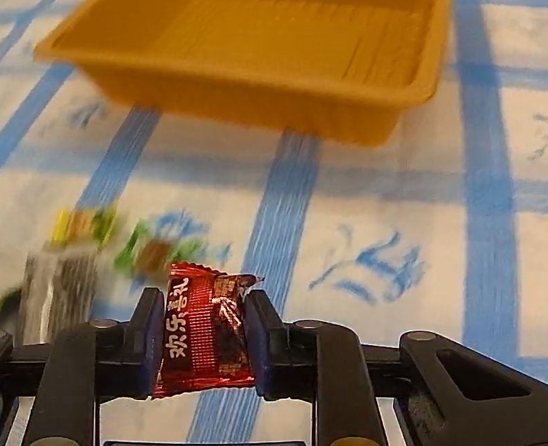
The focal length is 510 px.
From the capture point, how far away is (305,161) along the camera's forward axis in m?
0.313

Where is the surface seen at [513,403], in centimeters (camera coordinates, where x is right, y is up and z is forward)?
(3.7, -2.7, 6.8)

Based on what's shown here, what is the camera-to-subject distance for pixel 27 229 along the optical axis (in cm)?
31.0

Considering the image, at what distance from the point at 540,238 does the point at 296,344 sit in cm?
21.1

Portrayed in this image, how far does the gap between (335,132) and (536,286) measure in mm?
151

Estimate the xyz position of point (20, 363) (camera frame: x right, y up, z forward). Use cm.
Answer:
(-4.5, -2.6, 8.2)

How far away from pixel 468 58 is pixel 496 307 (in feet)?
0.663

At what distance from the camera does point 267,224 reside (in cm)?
28.7

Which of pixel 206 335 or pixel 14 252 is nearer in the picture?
pixel 206 335

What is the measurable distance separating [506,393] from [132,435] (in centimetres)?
19.4

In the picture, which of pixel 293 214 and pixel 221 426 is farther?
pixel 293 214

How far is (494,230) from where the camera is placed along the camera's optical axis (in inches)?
10.35

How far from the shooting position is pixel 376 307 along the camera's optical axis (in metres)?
0.248

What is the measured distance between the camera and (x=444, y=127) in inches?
12.33

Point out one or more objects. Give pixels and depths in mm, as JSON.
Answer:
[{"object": "empty orange tray", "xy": [343, 116], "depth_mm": 289}, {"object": "dark red candy packet", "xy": [206, 339], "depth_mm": 126}]

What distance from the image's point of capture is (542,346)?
0.720ft

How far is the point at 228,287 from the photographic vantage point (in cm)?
13.7
